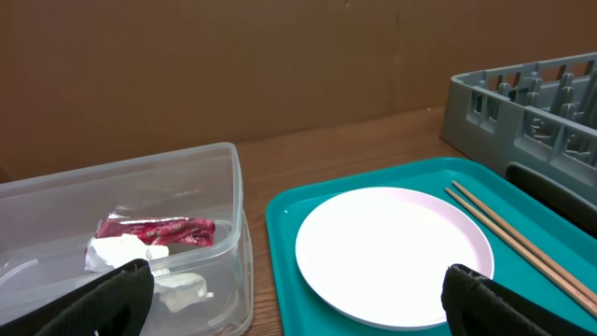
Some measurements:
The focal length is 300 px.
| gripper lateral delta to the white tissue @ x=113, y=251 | left by 6.9 in |
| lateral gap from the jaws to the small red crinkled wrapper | left by 5.8 in |
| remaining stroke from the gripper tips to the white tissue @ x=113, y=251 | 5.9 in |
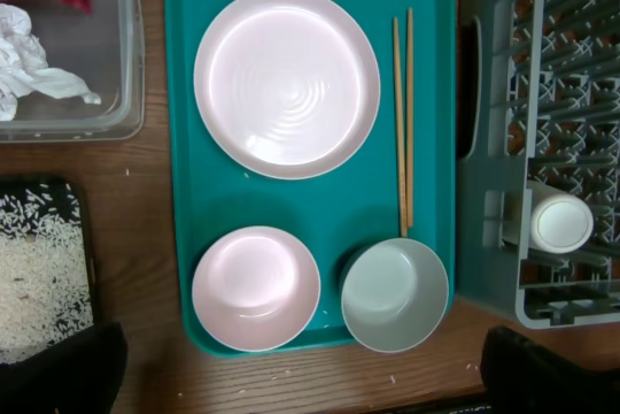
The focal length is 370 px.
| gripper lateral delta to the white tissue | left by 9.1 in |
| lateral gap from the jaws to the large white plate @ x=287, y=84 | left by 0.7 in |
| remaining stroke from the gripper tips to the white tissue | 9.3 in |
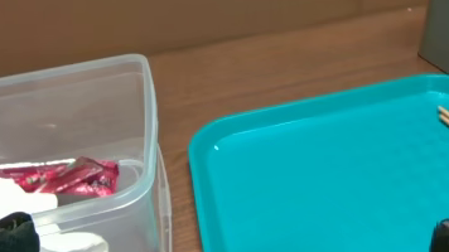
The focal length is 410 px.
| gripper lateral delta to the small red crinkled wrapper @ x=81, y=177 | left by 4.9 in |
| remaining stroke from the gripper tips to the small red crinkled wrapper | 7.7 in |
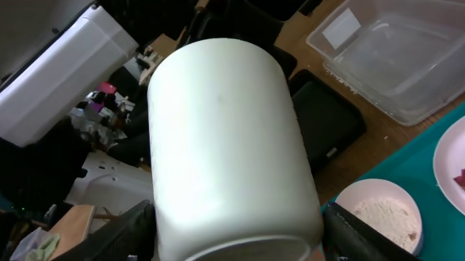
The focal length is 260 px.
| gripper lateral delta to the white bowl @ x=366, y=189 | right by 7.6 in |
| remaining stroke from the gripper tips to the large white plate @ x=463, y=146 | 9.2 in |
